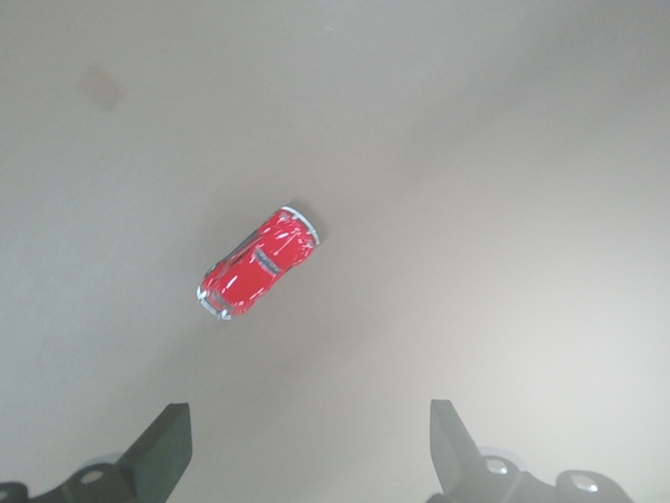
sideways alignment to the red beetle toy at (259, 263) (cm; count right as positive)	-5.4
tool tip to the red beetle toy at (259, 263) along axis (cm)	16.8
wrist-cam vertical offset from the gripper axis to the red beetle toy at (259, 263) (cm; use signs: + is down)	-4.2
